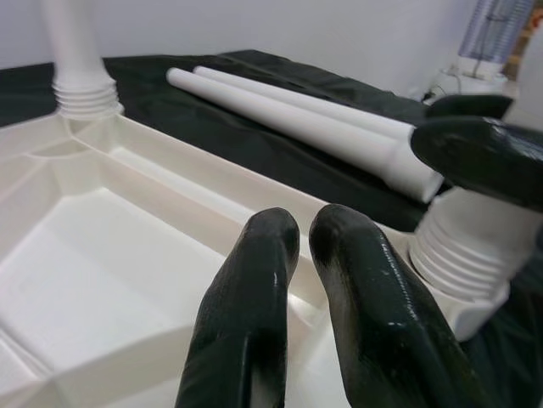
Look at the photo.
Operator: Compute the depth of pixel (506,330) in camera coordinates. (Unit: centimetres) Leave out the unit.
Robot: 20.1
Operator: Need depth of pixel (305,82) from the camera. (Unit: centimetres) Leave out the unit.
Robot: 56.3
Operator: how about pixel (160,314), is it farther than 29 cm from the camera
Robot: No
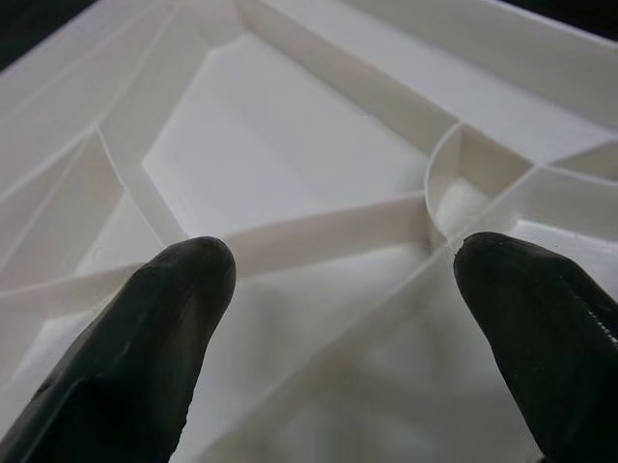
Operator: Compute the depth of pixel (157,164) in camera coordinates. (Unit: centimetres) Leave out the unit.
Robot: 20.0
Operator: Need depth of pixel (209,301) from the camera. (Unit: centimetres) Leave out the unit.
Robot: 8.1
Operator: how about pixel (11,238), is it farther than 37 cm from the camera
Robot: No
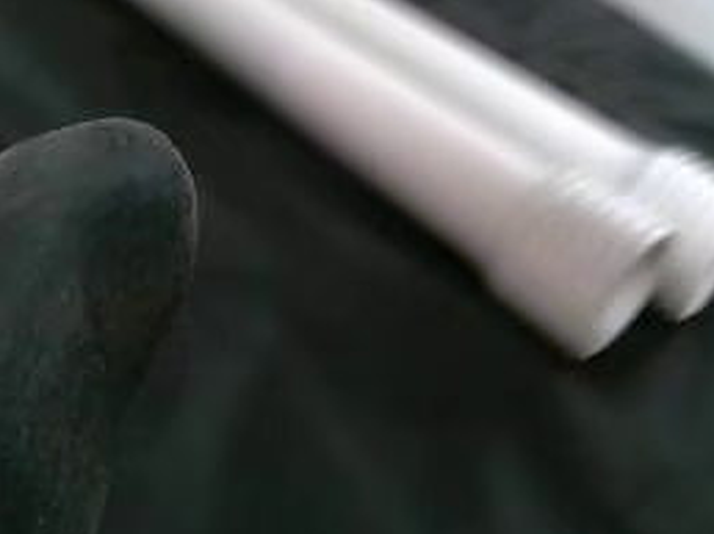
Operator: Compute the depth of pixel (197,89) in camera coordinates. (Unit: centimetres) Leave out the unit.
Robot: 38.8
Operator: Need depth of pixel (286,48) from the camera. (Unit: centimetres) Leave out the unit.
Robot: 38.8
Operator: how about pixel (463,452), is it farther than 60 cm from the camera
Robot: No
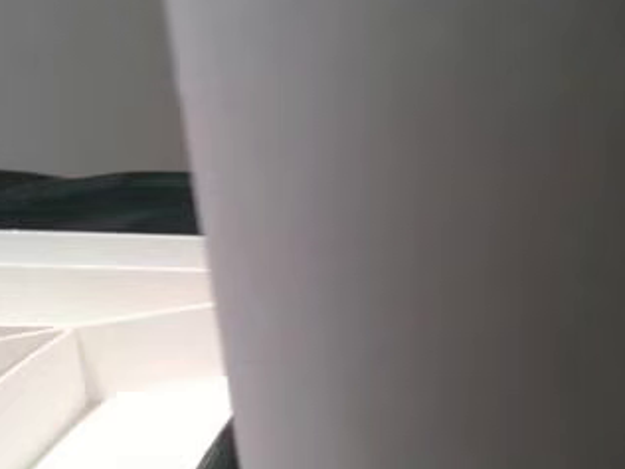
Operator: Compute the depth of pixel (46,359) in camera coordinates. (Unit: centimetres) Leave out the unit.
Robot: 29.4
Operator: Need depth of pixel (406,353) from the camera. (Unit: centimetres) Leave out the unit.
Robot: 4.6
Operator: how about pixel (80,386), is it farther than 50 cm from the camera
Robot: No
